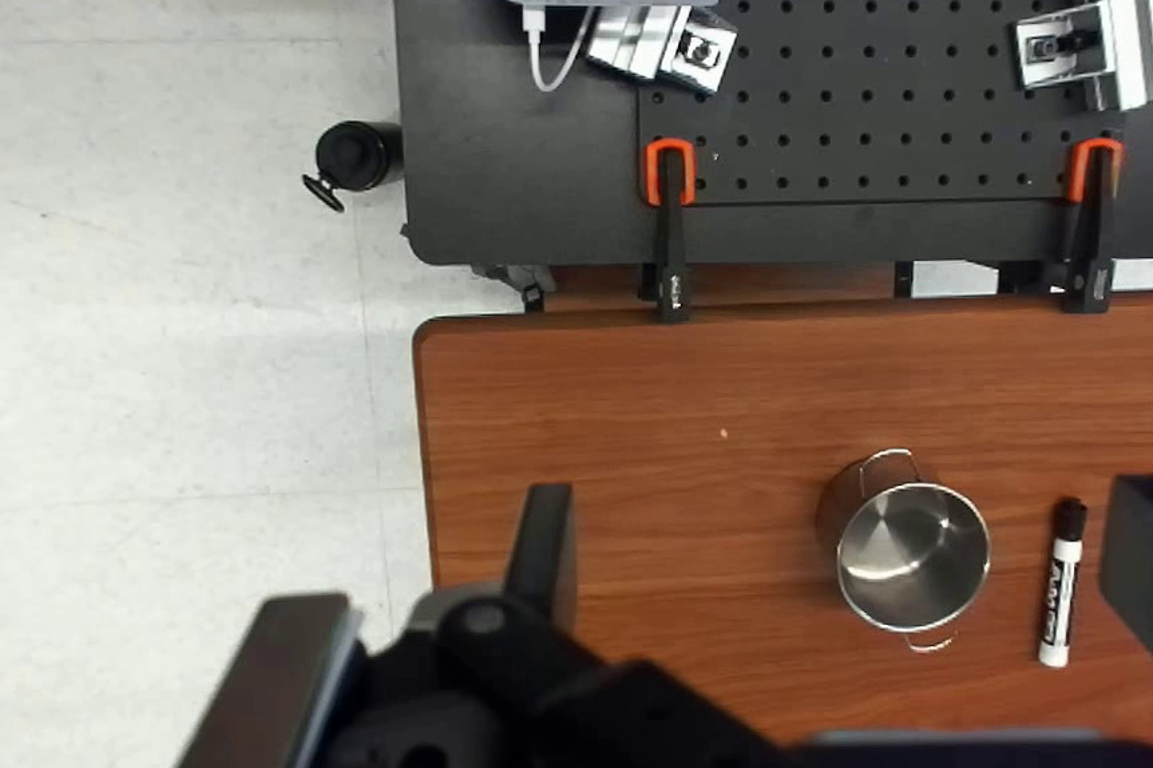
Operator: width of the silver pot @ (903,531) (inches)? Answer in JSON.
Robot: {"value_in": 4.5}
